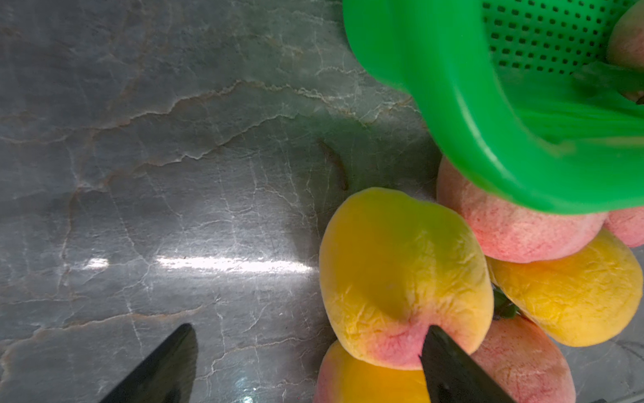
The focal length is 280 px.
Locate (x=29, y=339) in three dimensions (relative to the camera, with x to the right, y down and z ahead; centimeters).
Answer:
(-12.9, 5.7, 11.9)

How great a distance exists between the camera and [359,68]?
0.467 ft

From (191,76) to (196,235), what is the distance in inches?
2.73

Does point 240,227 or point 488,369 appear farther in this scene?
point 488,369

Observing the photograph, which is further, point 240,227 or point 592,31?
point 592,31

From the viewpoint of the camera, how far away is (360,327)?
116 millimetres

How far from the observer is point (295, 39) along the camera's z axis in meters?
0.125

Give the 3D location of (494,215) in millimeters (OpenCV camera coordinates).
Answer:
(81, 6, 139)

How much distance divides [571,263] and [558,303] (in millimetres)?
23

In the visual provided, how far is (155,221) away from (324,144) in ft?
0.292

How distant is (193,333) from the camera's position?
105mm

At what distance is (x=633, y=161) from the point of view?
0.275 ft

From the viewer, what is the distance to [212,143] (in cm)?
12.4

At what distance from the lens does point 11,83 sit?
0.091m

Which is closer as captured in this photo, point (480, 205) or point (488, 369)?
point (480, 205)

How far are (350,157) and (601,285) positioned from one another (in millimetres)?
154

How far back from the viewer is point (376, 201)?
0.130 meters

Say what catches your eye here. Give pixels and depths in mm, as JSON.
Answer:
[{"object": "blushed yellow peach", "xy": [401, 277], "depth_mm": 111}, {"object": "table", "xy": [92, 128], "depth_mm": 104}]
